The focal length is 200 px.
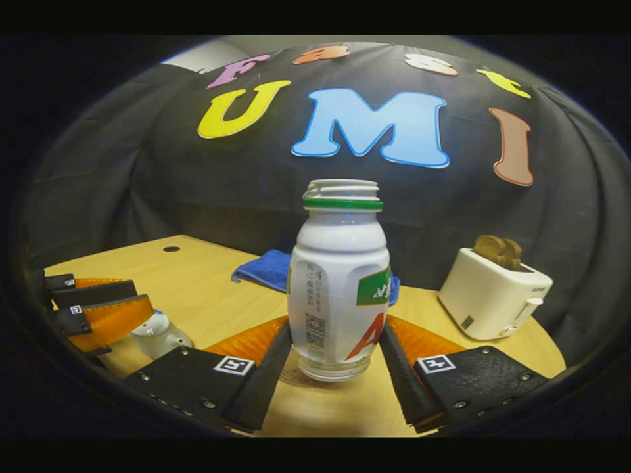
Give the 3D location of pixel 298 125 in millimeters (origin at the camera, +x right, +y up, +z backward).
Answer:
(-48, 311, -411)

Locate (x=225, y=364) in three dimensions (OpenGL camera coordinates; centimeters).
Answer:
(-4.2, -6.2, -6.1)

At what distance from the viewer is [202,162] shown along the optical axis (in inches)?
20.50

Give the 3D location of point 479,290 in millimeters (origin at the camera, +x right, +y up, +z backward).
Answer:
(257, -90, -218)

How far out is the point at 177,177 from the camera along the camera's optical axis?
1.711 ft

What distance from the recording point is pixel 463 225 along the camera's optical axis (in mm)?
355

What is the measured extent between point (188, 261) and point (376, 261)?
0.522 meters

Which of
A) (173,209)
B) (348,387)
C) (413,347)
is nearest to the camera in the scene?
(413,347)

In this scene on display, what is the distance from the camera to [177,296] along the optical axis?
28.6 cm

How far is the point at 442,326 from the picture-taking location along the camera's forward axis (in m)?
0.265

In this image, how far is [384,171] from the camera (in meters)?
0.388

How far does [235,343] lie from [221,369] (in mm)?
34

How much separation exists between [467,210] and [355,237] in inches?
16.22

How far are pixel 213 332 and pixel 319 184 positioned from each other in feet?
0.882

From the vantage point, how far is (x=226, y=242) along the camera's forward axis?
59.9 centimetres

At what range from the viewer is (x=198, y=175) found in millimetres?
540

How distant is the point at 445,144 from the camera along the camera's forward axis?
0.313m

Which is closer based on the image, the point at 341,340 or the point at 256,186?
the point at 341,340

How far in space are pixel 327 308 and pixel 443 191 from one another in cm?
40.4

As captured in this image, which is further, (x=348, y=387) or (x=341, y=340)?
(x=348, y=387)

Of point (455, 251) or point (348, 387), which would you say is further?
point (455, 251)

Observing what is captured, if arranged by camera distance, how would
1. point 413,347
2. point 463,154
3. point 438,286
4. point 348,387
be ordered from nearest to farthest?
point 413,347, point 348,387, point 463,154, point 438,286

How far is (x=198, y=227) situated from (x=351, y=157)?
1.838 ft
